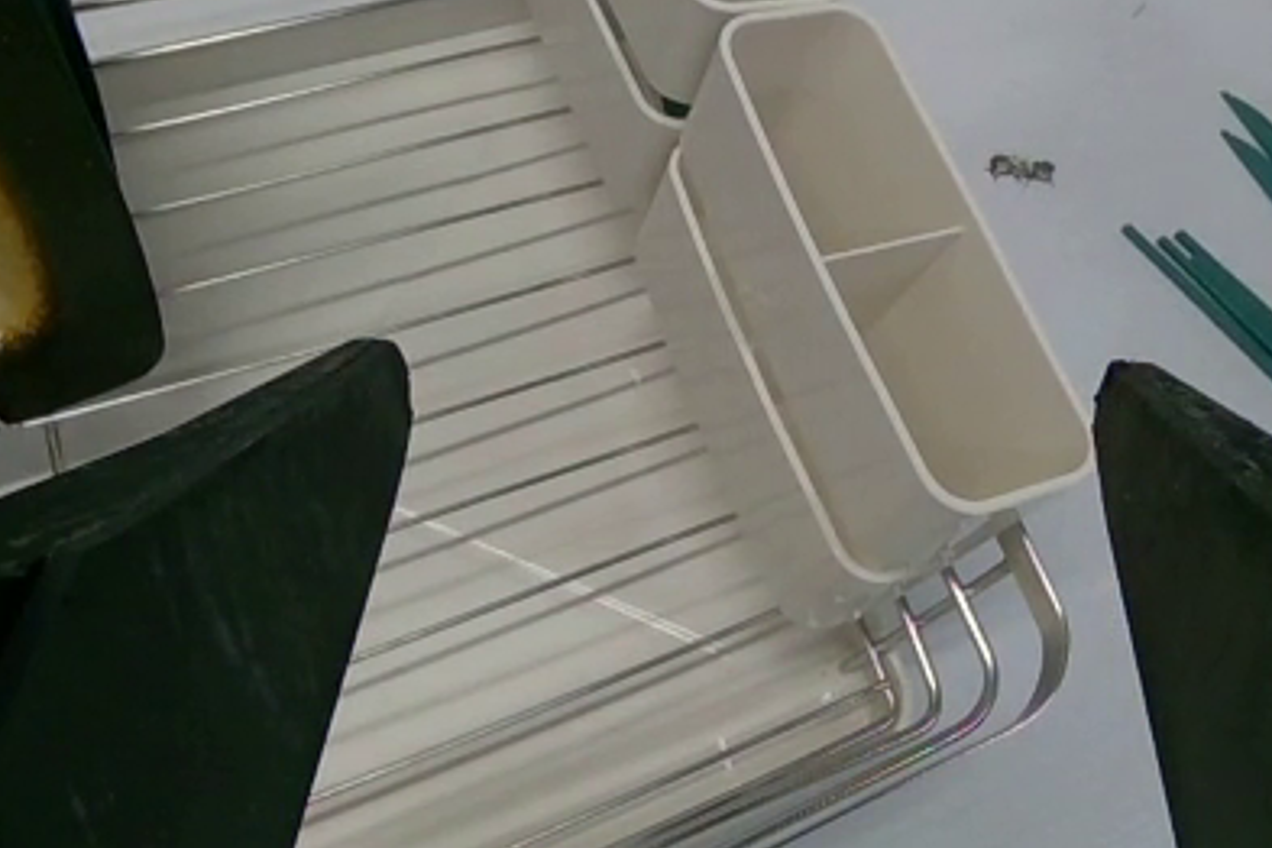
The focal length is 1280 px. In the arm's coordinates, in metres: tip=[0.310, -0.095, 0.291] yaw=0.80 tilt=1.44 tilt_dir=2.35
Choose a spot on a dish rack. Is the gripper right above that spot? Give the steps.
Dish rack: pixel (590, 720)
Going straight down, the gripper lands at: (598, 757)
Offset right in the image ≈ -0.003 m
Offset up in the image ≈ 0.011 m
Image right, in the arm's axes = (cos(yaw), sin(yaw)) = (cos(0.80), sin(0.80)) = (0.697, 0.717)
Image up, in the arm's axes = (-sin(yaw), cos(yaw)) = (-0.717, 0.697)
Move = offset right · image right + offset up · image up = -0.003 · (0.697, 0.717) + 0.011 · (-0.717, 0.697) = (-0.010, 0.006) m
Goal = tip + move = (0.310, -0.095) + (-0.010, 0.006) = (0.300, -0.089) m
Distance to move = √((-0.010)² + 0.006²) = 0.012 m
Lined up (within 0.02 m)? 0.012 < 0.02, so yes
